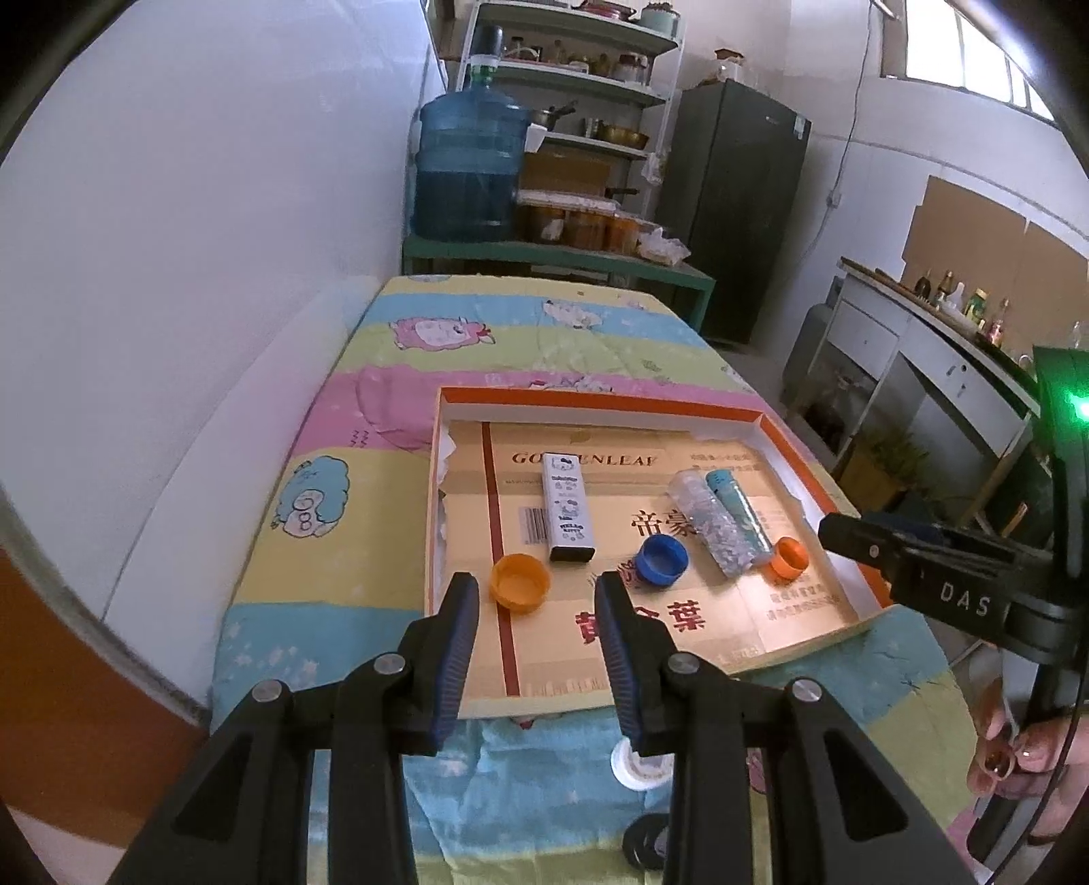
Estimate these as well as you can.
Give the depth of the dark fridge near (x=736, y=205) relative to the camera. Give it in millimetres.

About 1560 millimetres.

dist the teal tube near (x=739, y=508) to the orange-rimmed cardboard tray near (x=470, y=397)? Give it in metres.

Estimated: 0.213 metres.

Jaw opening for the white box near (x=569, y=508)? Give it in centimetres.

Roughly 2.7 centimetres.

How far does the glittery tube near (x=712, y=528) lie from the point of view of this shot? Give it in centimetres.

It's about 25.0 centimetres away.

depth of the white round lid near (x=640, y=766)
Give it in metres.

Approximately 0.143 metres.

